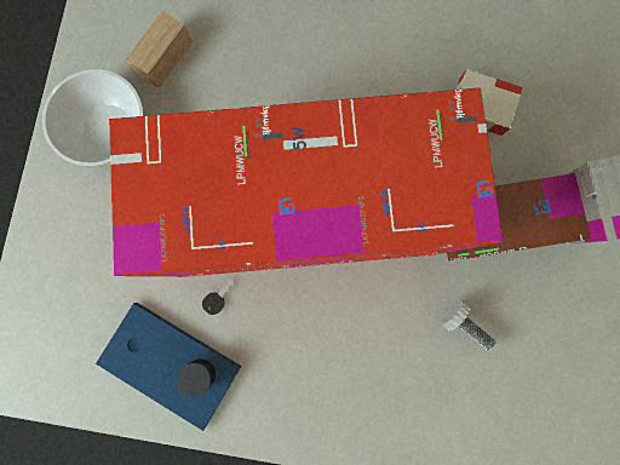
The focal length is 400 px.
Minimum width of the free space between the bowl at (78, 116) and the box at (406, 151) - 3.8 centimeters
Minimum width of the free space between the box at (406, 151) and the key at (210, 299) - 0.7 centimeters
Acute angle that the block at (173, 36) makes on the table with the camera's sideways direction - 57°
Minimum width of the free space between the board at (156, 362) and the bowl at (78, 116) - 12.7 centimeters
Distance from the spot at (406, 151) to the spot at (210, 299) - 22.3 centimeters
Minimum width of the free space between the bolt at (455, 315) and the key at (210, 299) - 19.1 centimeters
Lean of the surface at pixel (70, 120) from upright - 42°
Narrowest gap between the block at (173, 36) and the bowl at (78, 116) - 1.6 centimeters
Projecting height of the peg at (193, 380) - 1.9 centimeters
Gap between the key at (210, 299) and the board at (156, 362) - 2.5 centimeters
